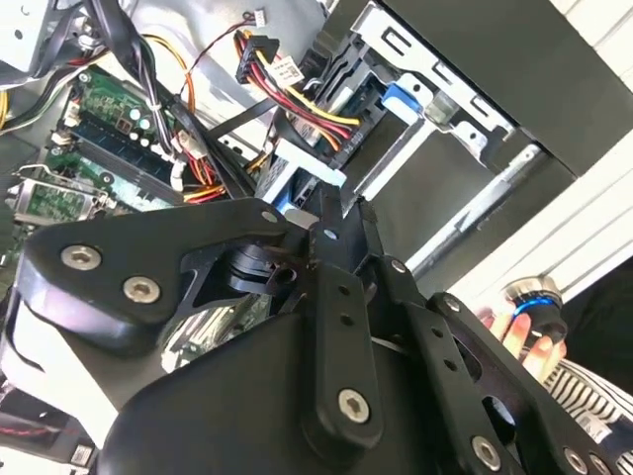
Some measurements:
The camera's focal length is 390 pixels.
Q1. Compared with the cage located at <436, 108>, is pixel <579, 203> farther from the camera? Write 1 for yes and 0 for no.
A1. 1

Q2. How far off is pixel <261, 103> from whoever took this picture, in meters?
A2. 0.283 m

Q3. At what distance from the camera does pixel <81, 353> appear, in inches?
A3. 2.5 in

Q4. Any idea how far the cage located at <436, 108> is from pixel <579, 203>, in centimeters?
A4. 29.2 cm

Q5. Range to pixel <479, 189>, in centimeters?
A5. 18.9 cm

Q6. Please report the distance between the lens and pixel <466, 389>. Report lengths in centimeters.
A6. 7.7 cm

